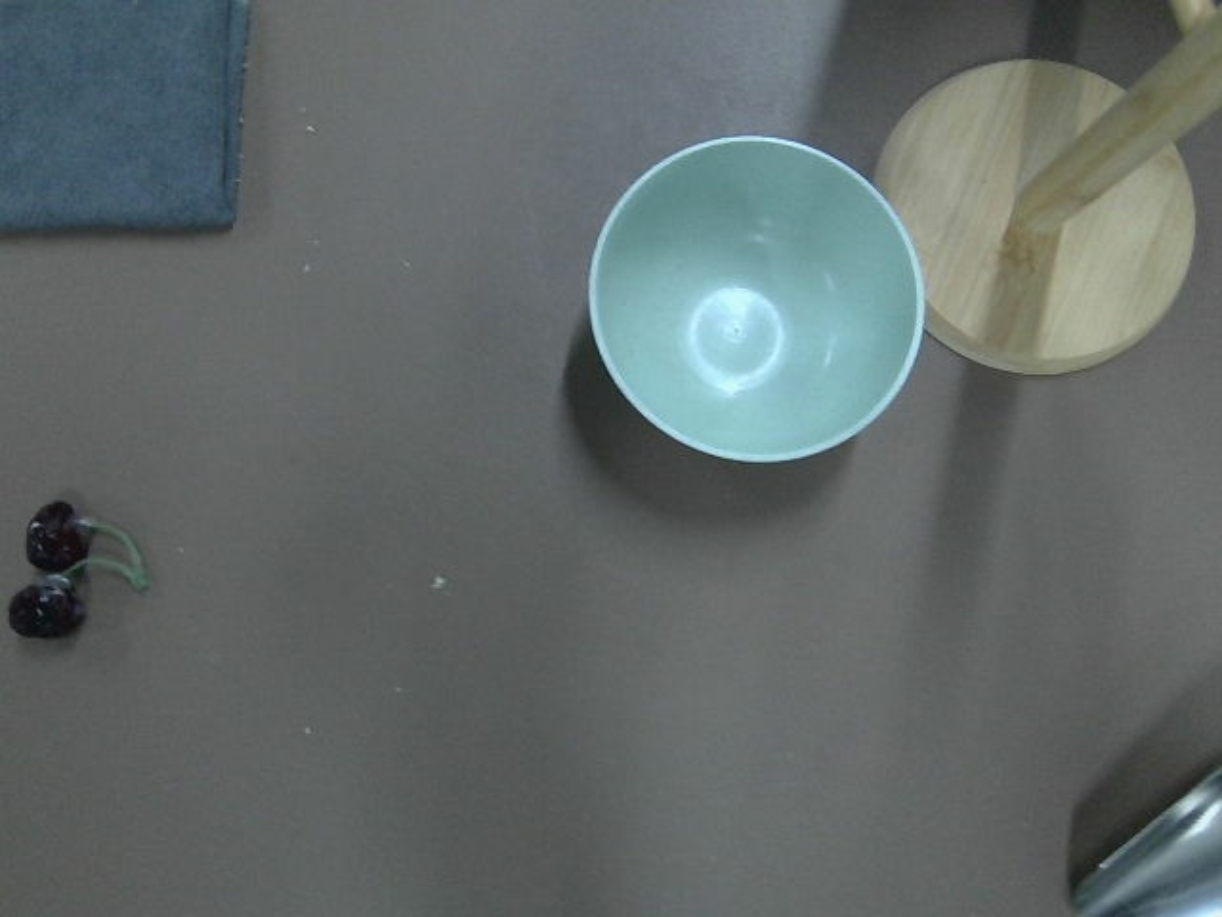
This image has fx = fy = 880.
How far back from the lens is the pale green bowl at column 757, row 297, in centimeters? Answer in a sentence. In camera coordinates, the pale green bowl at column 757, row 297 has a depth of 40.0 cm.
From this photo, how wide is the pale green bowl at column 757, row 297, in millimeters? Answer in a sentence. From the image, the width of the pale green bowl at column 757, row 297 is estimated at 133 mm.
